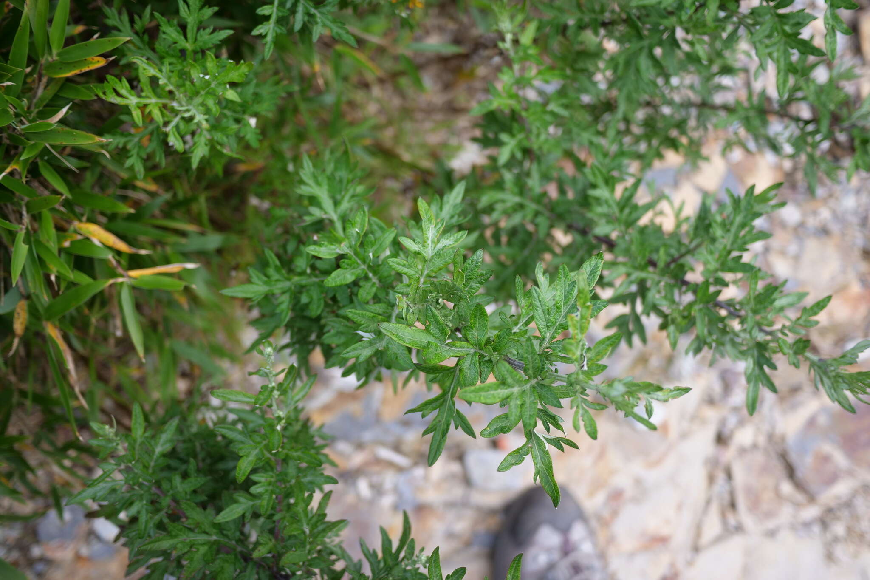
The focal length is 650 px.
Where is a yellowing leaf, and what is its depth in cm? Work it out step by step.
Position in the image: (66, 358)
Opposite edges: (49, 322), (87, 408)
Apparent span = √((87 - 49)² + (408 - 322)²) = 94 px
True span ≈ 8.1 cm
Distance = focal length · true span / apparent span = 650 · 8.1 / 94 = 56.0 cm
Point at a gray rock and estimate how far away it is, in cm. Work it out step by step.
Position in the image: (491, 474)
Opposite edges: (462, 462), (531, 481)
Apparent span = √((531 - 462)² + (481 - 462)²) = 72 px
True span ≈ 10.3 cm
Distance = focal length · true span / apparent span = 650 · 10.3 / 72 = 93.0 cm
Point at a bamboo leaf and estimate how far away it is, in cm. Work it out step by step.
Position in the image: (132, 319)
Opposite edges: (122, 284), (142, 361)
Apparent span = √((142 - 122)² + (361 - 284)²) = 80 px
True span ≈ 7.1 cm
Distance = focal length · true span / apparent span = 650 · 7.1 / 80 = 57.7 cm
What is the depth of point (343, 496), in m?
0.902
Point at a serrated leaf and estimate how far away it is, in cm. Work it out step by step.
Position in the image: (545, 469)
Opposite edges: (533, 433), (557, 506)
Apparent span = √((557 - 533)² + (506 - 433)²) = 77 px
True span ≈ 4.1 cm
Distance = focal length · true span / apparent span = 650 · 4.1 / 77 = 34.6 cm
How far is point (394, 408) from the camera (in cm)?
94.0
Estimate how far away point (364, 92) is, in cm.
91.2
